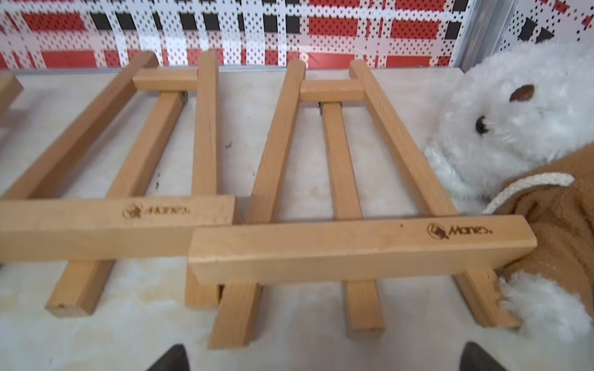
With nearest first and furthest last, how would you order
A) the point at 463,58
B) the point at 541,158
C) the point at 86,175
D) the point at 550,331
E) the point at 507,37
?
1. the point at 550,331
2. the point at 541,158
3. the point at 86,175
4. the point at 507,37
5. the point at 463,58

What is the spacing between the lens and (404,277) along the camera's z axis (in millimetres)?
200

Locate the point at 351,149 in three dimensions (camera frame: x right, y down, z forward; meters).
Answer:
(0.054, -0.033, 0.289)

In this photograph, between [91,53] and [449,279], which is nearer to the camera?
[449,279]

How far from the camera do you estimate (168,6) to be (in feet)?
1.35

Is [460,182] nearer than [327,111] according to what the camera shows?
Yes

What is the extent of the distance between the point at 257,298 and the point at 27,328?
0.13 m

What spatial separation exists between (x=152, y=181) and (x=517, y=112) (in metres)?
0.28

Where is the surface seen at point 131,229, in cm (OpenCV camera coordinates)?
(-9.1, 2.3, 17.4)

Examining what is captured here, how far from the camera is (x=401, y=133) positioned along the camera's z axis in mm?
259

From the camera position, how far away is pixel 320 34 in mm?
431

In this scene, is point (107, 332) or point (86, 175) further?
point (86, 175)

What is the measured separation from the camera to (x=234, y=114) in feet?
1.09

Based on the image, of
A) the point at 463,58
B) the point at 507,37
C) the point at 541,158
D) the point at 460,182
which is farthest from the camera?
the point at 463,58

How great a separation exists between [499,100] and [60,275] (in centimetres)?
30.9

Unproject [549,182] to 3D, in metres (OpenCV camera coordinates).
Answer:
(0.156, -0.002, 0.174)

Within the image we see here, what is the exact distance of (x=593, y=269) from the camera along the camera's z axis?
155 millimetres

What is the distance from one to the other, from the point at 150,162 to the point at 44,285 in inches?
4.17

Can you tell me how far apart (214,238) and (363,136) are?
19.1 cm

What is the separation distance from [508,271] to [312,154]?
17.7cm

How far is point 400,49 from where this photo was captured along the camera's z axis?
1.434ft

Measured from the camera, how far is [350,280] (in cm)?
18.5

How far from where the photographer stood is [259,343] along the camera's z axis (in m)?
0.17
